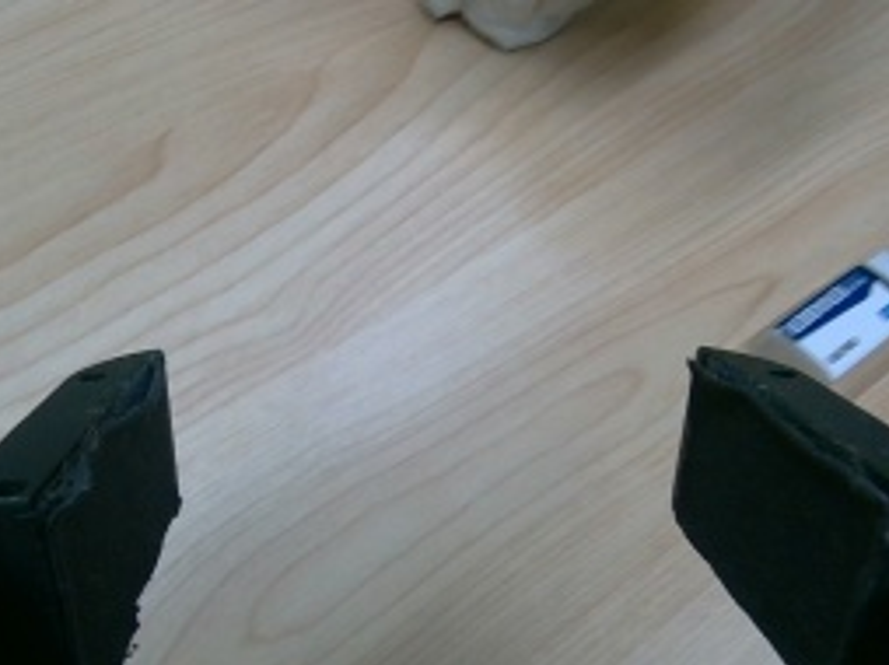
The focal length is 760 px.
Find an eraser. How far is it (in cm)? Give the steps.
Position in the image: (848, 316)
Endpoints: (822, 292), (874, 353)
Size in pixels = √((874 − 822)² + (353 − 292)²) = 80 px
Real size ≈ 1.8 cm
Depth = focal length × real size / size in pixels = 760 × 1.8 / 80 = 17.1 cm
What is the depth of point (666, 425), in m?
0.170
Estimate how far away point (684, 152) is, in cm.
21.2
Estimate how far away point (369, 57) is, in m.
0.227
